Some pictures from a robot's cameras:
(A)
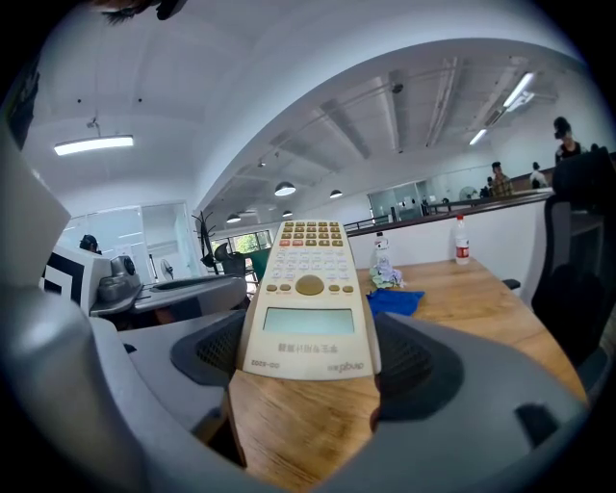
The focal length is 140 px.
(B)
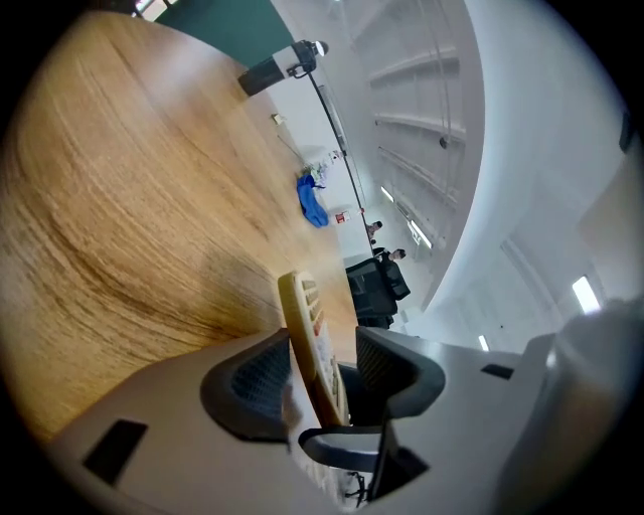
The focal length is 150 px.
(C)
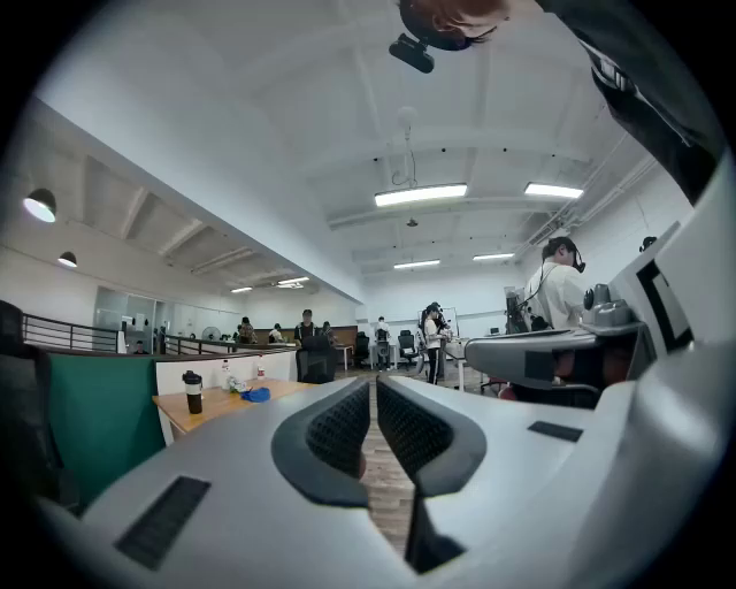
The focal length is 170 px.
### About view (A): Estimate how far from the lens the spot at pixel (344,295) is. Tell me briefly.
8.9 cm.

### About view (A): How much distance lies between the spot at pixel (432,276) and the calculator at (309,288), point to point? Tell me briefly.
About 64.9 cm, straight-line.

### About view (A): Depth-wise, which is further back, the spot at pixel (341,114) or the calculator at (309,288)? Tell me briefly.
That would be the spot at pixel (341,114).

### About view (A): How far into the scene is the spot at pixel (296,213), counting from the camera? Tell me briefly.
It's roughly 637.5 cm from the lens.

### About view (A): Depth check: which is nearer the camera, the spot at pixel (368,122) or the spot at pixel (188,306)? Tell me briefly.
The spot at pixel (188,306) is in front.

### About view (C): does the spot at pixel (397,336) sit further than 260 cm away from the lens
Yes.

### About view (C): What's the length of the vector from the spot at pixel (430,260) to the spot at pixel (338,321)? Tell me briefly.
336.3 cm or so.

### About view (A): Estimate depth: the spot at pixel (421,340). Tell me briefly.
4.5 cm from the camera.

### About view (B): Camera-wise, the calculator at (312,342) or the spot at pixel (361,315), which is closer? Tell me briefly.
The calculator at (312,342) is closer.

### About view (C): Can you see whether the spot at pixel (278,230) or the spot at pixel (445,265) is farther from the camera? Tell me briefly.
The spot at pixel (445,265) lies farther out.

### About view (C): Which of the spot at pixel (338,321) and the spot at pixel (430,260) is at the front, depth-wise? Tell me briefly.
The spot at pixel (430,260) is nearer the lens.

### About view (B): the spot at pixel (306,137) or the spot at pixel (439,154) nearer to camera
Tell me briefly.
The spot at pixel (306,137) is closer.

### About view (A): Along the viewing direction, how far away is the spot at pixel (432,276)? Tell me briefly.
I'd estimate 48.6 cm.

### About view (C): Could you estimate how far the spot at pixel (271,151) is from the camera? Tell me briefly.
Roughly 166.2 cm from the viewpoint.

